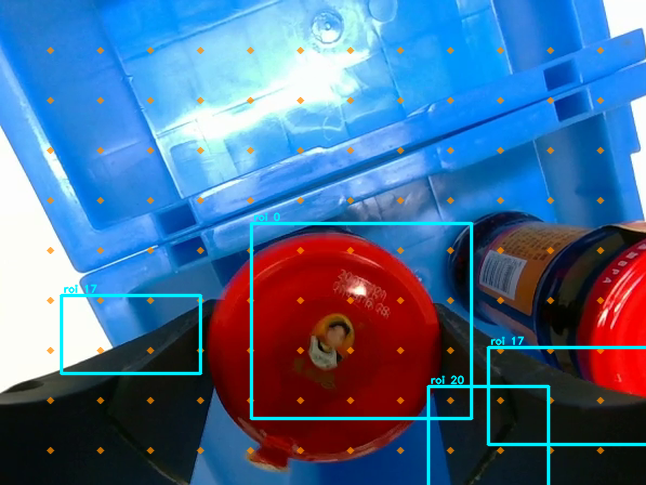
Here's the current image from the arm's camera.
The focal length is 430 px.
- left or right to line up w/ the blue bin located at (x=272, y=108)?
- Left.
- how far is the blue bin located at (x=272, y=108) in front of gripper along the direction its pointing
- Roughly 133mm.
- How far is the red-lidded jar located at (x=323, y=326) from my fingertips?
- Roughly 32mm.
